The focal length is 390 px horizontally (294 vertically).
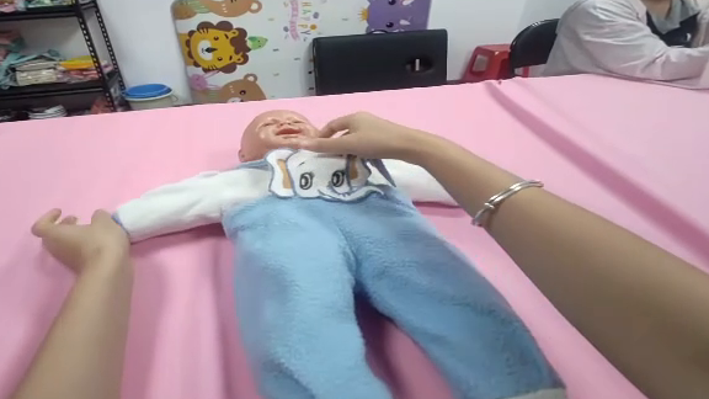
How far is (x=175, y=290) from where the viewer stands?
14.45 inches

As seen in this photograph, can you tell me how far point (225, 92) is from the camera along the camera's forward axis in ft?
6.93

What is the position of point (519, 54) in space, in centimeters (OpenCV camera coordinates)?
(53.0, -62.9, 130.8)

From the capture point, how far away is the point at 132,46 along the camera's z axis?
1.84m

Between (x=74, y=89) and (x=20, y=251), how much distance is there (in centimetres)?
202.8

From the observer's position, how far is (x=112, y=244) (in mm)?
331

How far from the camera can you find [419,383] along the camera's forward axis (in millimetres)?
328

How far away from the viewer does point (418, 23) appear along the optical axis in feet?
7.88

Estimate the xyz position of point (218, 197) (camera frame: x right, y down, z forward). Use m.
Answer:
(-0.143, -0.002, 0.405)

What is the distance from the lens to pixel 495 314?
1.005 ft

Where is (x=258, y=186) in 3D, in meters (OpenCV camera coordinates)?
(-0.101, -0.017, 0.407)

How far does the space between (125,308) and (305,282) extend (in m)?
0.14

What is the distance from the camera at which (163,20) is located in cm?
177.6

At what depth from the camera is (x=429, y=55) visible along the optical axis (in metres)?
2.42
